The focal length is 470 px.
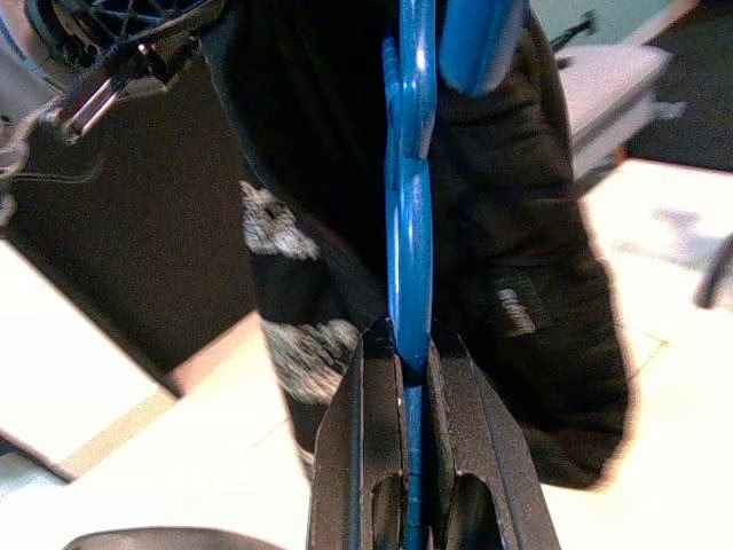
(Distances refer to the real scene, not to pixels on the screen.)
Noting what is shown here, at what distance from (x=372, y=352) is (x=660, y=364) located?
958 mm

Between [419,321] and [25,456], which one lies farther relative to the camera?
[25,456]

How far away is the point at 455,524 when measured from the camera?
0.069 meters

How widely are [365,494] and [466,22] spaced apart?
71mm

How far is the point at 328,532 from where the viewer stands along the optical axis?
0.063 m

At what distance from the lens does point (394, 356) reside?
85 mm

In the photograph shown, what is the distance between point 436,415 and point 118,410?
1206 millimetres

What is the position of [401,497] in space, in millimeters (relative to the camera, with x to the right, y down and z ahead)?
(4, 33, 66)

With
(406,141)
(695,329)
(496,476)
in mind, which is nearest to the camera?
(496,476)

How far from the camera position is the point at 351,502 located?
62 millimetres

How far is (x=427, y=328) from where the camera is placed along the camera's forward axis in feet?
0.286

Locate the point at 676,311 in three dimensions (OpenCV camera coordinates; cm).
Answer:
(58.8, 8.8, 89.0)

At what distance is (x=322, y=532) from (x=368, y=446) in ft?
0.043

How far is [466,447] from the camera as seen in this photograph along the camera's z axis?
6.8 centimetres

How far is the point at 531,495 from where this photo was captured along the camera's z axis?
0.215 ft

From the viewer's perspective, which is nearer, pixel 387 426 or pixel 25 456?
pixel 387 426

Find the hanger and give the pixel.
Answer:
(411,219)

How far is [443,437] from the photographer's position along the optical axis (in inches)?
2.74
